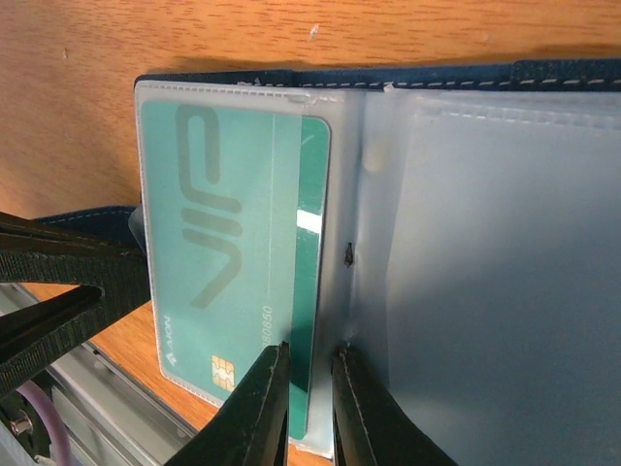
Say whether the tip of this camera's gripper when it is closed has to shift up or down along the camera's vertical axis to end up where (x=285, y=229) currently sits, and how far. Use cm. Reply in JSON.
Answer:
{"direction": "up", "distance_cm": 3.4}

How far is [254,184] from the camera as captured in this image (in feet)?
0.28

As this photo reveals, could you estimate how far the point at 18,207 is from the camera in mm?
188

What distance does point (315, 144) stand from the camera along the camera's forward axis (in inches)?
2.95

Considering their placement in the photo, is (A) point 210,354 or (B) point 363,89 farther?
(A) point 210,354

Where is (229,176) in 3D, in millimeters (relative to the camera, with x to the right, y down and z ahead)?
(-18, -12, 88)

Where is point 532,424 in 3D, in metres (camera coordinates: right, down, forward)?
(0.043, 0.038, 0.073)

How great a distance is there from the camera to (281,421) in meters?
0.09

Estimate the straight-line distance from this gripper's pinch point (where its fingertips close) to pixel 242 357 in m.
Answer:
0.02

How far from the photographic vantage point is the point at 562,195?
2.36 inches

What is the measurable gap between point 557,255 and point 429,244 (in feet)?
0.07

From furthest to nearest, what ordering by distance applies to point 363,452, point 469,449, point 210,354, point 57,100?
point 57,100, point 210,354, point 469,449, point 363,452

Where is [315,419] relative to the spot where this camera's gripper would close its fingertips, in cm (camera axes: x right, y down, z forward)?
(0.1, 1.4, 0.1)

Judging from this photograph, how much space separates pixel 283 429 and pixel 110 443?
6.08 inches

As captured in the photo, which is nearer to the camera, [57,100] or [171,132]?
[171,132]

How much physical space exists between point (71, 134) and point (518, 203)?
15.4 cm

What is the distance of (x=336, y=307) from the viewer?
3.39 inches

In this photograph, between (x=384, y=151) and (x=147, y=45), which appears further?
(x=147, y=45)

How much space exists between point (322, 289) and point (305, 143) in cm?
3.2

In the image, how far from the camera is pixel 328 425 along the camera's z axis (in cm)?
9.7

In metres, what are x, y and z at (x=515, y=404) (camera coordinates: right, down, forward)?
(0.040, 0.034, 0.073)

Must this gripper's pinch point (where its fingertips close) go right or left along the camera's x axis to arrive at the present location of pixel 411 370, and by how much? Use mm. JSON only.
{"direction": "right", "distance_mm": 22}

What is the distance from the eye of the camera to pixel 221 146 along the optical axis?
0.284ft

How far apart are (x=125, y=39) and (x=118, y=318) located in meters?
0.09

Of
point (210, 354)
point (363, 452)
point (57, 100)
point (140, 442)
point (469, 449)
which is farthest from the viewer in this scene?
point (140, 442)

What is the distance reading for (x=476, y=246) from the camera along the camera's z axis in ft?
0.23

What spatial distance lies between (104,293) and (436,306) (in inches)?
3.74
